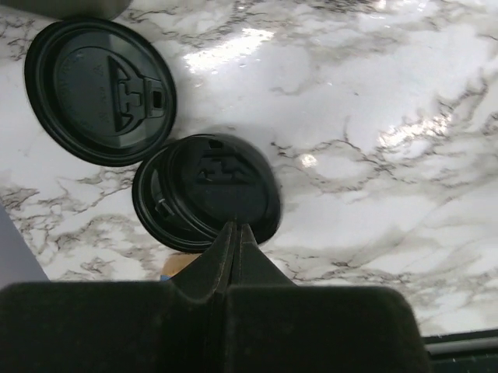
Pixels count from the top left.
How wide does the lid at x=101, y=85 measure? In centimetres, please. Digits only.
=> 9.5
